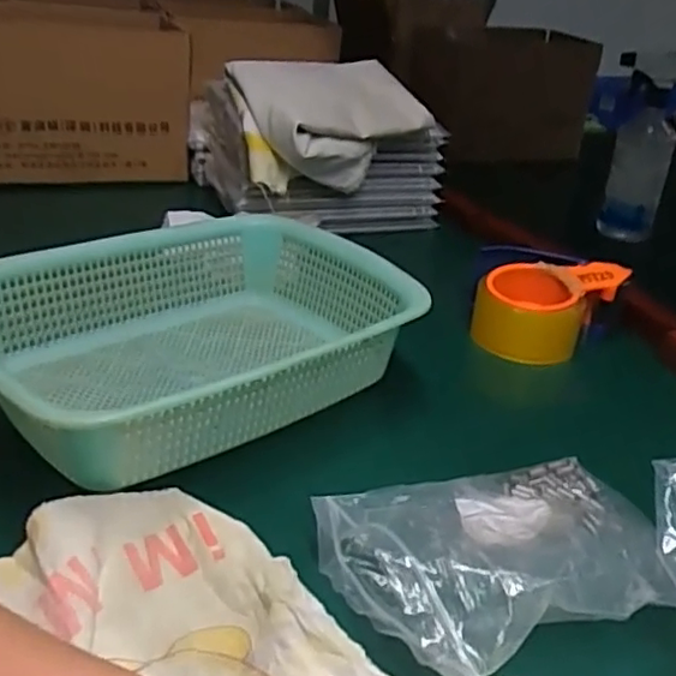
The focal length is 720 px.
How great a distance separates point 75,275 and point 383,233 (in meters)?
0.416

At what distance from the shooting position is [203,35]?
1097mm

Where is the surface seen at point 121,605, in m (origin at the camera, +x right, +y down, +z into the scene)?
(-0.107, 0.133, 0.366)

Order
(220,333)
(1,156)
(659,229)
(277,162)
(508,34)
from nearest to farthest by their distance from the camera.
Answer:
(220,333) < (277,162) < (1,156) < (508,34) < (659,229)

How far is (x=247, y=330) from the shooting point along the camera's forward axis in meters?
0.608

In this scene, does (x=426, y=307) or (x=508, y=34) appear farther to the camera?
(x=508, y=34)

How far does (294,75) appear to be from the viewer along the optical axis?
0.802 meters

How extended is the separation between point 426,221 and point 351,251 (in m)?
0.306

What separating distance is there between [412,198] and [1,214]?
0.510 m

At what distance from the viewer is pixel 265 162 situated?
742 mm

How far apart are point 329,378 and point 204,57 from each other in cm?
80.7

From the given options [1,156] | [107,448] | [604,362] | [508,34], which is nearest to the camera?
[107,448]

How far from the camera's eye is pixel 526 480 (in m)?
0.465

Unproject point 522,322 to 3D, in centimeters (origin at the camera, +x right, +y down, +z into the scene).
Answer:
(16.0, -1.4, 61.8)

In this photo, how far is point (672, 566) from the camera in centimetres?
36.7

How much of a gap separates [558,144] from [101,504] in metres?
1.044

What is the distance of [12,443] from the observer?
1.681 ft

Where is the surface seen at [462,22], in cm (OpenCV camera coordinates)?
(23.4, -59.2, 132.8)

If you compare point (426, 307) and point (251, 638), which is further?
point (426, 307)

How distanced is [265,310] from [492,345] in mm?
204

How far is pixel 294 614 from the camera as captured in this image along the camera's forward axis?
35.2 cm

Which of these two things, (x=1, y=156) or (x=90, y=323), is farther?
(x=1, y=156)

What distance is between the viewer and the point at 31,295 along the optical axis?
533mm
